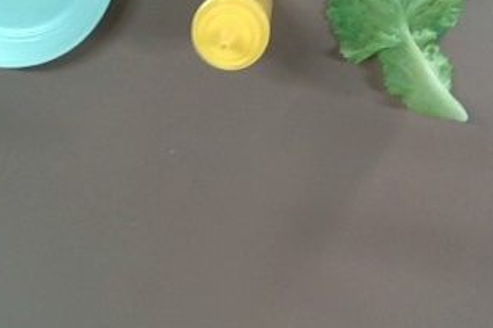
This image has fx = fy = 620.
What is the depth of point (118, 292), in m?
0.605
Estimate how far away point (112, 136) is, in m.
0.550
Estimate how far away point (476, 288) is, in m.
0.594
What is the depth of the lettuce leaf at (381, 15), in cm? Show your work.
Physical size ≈ 10.7 cm
Opposite edges: (328, 14), (458, 18)
Apparent size = √((458 − 328)² + (18 − 14)²) = 130 px
Depth = focal length × physical size / apparent size = 620 × 10.7 / 130 = 51.0 cm
